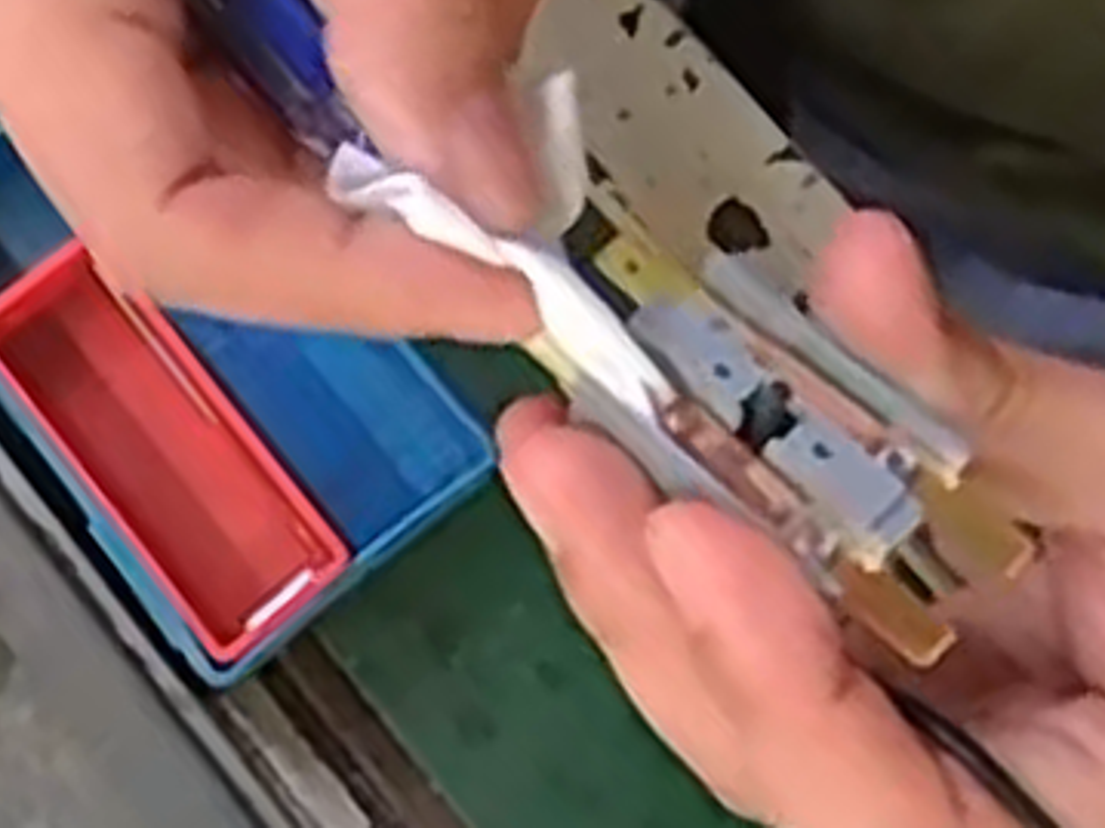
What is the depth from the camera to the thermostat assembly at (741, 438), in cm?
23.3
